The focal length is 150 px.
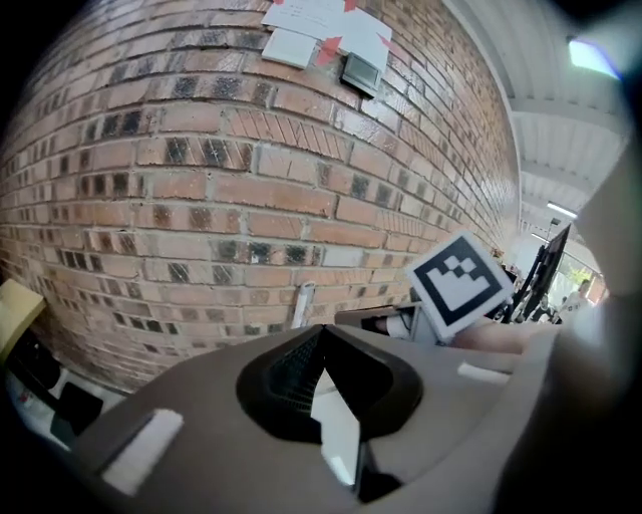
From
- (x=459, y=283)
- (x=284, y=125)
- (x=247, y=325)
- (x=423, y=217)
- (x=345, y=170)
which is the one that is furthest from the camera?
(x=423, y=217)

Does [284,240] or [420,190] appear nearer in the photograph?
[284,240]

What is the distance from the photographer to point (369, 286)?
491mm

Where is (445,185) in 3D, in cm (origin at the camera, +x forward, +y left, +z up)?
(44.5, -46.6, 26.3)

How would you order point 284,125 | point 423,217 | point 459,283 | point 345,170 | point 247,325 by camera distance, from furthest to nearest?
point 423,217 > point 247,325 > point 345,170 > point 284,125 > point 459,283

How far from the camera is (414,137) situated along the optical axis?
0.32 metres

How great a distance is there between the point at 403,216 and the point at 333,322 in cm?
41.8

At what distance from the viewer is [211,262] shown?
275mm

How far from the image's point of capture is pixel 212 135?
18.3 cm

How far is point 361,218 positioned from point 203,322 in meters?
0.49

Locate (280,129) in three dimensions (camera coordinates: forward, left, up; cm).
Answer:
(22.1, 7.5, 22.8)

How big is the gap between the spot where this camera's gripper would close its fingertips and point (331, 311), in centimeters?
38.4

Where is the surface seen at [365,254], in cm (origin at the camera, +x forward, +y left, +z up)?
(42.2, -12.5, 0.2)

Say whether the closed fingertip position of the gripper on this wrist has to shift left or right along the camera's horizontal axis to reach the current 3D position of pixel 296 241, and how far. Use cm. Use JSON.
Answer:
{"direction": "left", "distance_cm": 6.4}

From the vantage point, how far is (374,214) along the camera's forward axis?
0.38m

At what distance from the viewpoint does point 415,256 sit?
0.53 m

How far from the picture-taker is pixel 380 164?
12.62 inches

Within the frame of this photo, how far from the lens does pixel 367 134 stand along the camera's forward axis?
0.28m

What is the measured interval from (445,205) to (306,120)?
58.6cm

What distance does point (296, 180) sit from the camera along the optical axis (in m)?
0.27

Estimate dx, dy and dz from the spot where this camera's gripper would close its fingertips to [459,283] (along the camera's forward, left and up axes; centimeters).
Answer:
(-2.1, -9.6, 3.2)

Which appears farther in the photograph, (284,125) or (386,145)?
(386,145)

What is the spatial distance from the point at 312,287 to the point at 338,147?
340mm

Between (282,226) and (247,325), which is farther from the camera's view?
(247,325)

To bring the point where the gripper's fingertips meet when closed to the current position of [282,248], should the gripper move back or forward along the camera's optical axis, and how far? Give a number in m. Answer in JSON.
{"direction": "forward", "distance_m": 0.213}

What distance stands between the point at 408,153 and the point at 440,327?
1.443 feet

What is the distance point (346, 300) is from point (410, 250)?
0.29 metres
